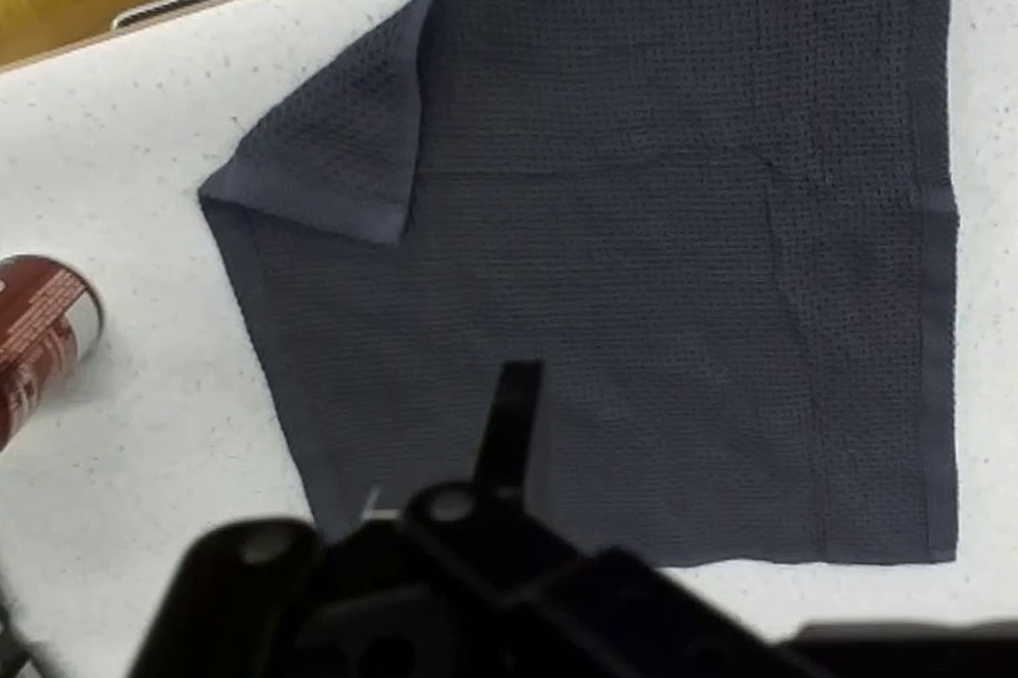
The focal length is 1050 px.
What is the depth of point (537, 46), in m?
0.458
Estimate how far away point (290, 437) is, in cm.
54.4
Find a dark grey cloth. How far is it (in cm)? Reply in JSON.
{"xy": [627, 261], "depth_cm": 50.3}
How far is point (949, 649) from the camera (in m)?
0.091
